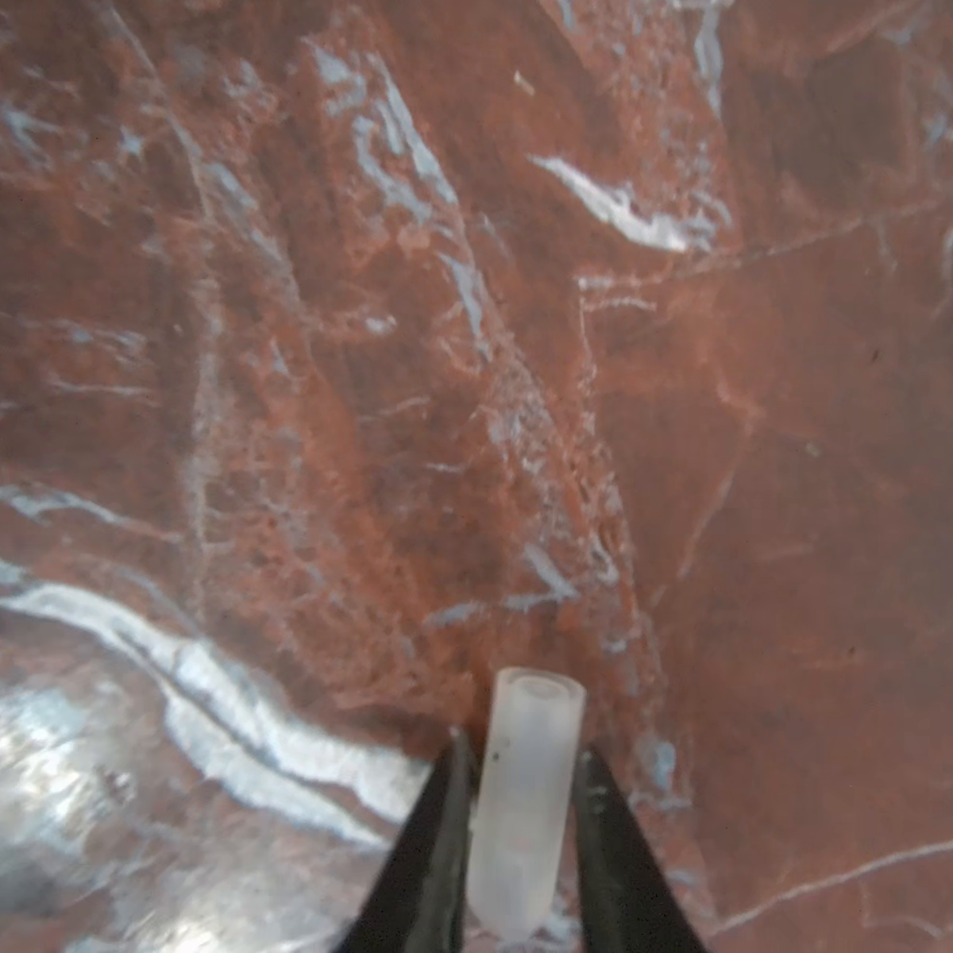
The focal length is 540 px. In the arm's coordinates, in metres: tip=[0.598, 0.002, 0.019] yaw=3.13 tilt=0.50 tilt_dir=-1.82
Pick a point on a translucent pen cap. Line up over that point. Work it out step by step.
Translucent pen cap: at (523, 792)
Spot straight below the gripper: (513, 777)
Offset right in the image ≈ 0.002 m
Offset up in the image ≈ -0.003 m
Image right, in the arm's axes = (cos(yaw), sin(yaw)) = (cos(3.13), sin(3.13)) = (-1.000, 0.012)
Image up, in the arm's axes = (-sin(yaw), cos(yaw)) = (-0.012, -1.000)
Move = offset right × image right + offset up × image up = 0.002 × (-1.000, 0.012) + (-0.003) × (-0.012, -1.000) = (-0.002, 0.003) m
Target = tip + move = (0.598, 0.002) + (-0.002, 0.003) = (0.596, 0.005) m
Length of the move = √((-0.002)² + 0.003²) = 0.004 m
Lined up before moving (within 0.02 m)? 0.004 < 0.02, so yes
